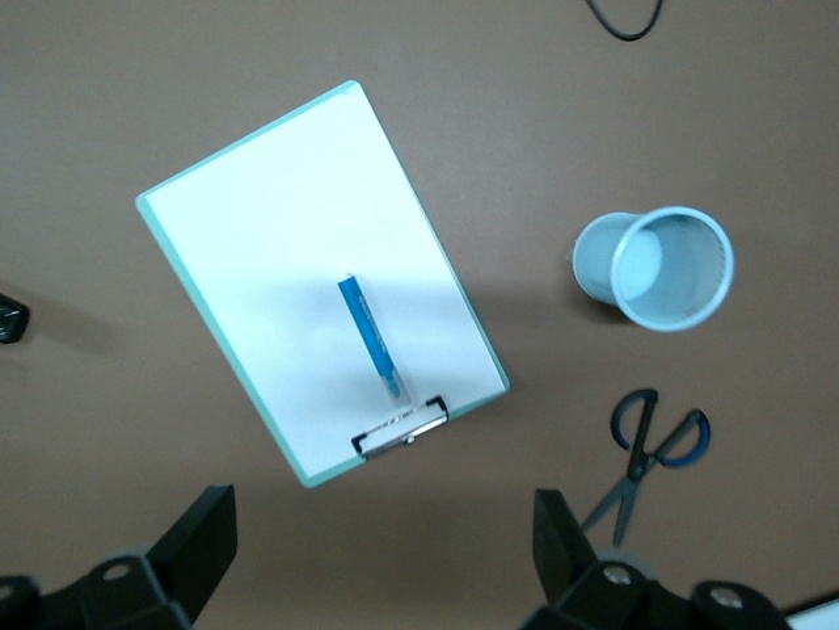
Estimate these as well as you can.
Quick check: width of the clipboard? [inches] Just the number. 9
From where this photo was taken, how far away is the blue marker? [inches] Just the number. 18
